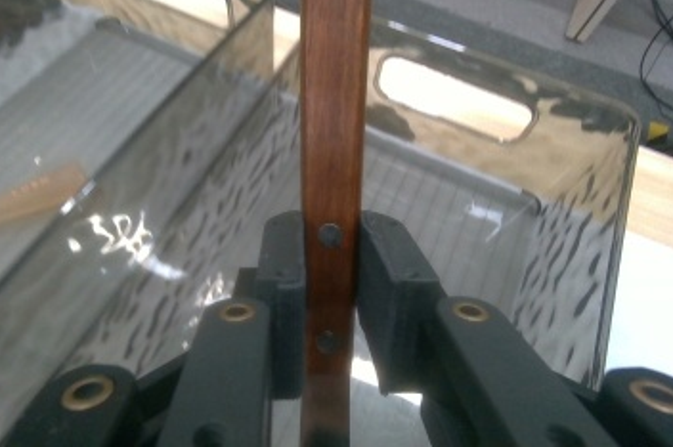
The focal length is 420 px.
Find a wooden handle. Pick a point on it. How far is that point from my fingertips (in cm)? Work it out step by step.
Where the fingertips would meet: at (326, 242), depth: about 11.2 cm
Wooden handle: at (335, 21), depth: about 7.7 cm
Forward = object depth - fingertip depth = 7.7 - 11.2 = -3.5 cm
Right of the fingertips: about -0.1 cm
Down from the fingertips: about -4.3 cm
Total distance = sqrt(forward^2 + right^2 + down^2) = sqrt((-3.5)^2 + (-0.1)^2 + (-4.3)^2) = 5.5 cm
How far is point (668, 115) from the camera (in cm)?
123.0
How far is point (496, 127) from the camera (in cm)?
22.4
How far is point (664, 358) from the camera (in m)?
0.21
